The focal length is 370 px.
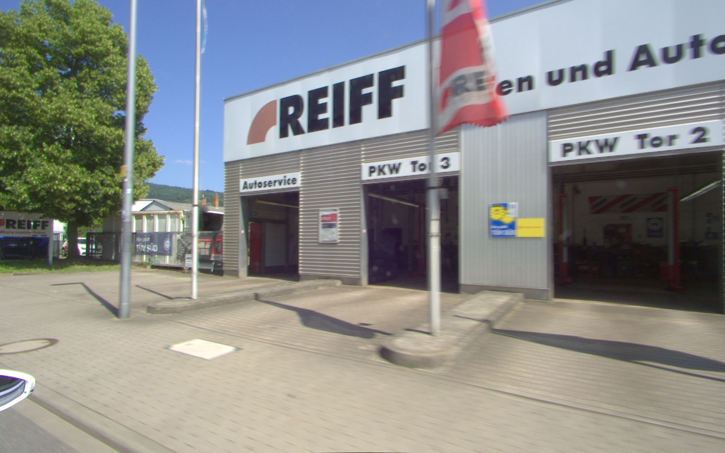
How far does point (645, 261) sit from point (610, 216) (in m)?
2.33

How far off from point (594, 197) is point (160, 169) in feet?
70.9

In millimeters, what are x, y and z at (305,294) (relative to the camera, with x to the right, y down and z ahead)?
(-1472, 1509, 9491)

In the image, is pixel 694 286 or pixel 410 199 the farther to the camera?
pixel 410 199

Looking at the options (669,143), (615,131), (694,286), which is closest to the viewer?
(669,143)

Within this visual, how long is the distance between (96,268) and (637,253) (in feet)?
73.0

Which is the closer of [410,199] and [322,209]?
[322,209]

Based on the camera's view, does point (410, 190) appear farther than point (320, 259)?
Yes

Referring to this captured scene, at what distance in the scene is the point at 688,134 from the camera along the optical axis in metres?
7.26

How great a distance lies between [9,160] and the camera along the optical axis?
14016 mm

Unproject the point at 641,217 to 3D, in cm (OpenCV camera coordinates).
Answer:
(1133, -64, 1506)

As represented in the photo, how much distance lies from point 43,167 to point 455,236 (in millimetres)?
17676

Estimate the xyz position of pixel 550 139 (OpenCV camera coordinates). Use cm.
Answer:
(432, -208, 853)

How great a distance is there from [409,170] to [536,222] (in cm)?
357

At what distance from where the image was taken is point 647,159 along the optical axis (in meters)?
7.77

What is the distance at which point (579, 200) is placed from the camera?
1622 centimetres

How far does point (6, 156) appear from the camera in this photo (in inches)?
551

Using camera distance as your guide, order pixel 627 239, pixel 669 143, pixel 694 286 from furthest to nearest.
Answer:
1. pixel 627 239
2. pixel 694 286
3. pixel 669 143

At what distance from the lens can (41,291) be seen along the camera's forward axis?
952 cm

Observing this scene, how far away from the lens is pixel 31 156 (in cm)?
1444

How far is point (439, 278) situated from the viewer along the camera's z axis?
4889mm

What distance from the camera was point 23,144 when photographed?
14.2 m

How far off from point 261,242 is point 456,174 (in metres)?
9.41
